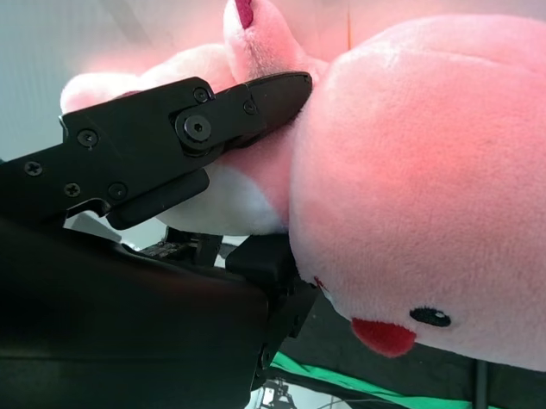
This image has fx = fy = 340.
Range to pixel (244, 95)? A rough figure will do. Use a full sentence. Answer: Looking through the camera, pixel (244, 95) is about 9 centimetres away.
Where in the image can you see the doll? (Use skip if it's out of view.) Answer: (429, 170)
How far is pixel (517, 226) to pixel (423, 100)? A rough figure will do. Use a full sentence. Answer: The direct distance between pixel (517, 226) and pixel (423, 100) works out to 3 centimetres.
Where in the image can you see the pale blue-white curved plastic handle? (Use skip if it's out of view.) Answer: skip
